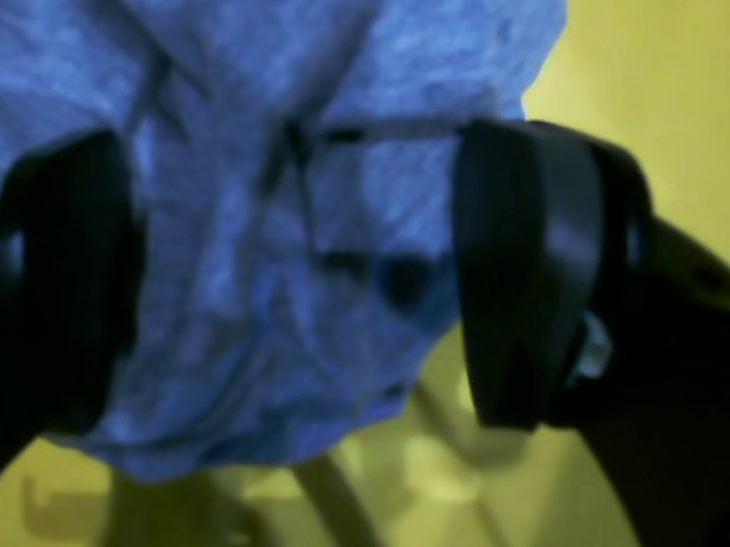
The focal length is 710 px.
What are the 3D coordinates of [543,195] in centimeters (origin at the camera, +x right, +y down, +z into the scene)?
(2.0, -0.9, 8.0)

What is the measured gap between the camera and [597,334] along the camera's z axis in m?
0.085

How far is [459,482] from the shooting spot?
0.659ft

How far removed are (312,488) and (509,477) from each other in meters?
0.054

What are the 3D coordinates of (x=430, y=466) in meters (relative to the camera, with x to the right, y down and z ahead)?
(0.017, 0.053, 0.201)

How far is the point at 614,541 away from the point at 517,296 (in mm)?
141

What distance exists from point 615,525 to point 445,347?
64 millimetres

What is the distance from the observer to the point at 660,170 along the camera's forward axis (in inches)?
7.49

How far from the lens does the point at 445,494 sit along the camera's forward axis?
20.1 cm

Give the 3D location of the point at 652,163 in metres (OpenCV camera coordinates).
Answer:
(0.074, -0.029, 0.190)

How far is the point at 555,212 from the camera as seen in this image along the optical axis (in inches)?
3.12

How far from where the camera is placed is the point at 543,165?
8.2 centimetres

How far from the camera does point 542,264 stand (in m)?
0.080

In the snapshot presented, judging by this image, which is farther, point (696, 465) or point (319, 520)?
point (319, 520)

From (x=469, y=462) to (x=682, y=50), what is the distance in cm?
12.3

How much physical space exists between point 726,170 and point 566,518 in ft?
0.332

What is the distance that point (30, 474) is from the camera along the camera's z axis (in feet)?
0.683

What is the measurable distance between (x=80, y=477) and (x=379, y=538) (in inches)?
3.50

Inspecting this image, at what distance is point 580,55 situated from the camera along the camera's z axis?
0.189m
